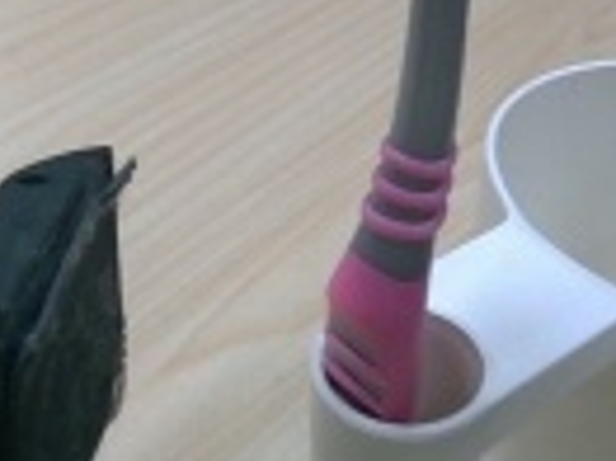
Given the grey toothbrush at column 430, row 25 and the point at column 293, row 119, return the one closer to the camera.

Going with the grey toothbrush at column 430, row 25.

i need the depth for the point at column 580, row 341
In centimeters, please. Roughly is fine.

Approximately 13 cm.

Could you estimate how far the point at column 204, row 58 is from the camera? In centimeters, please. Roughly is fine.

The camera is 38 cm from the point at column 204, row 58.

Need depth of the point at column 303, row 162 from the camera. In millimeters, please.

The camera is 328 mm from the point at column 303, row 162.

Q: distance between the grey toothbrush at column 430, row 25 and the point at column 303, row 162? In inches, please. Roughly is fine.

~10 in

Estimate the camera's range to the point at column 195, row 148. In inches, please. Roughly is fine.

13 in from the camera.

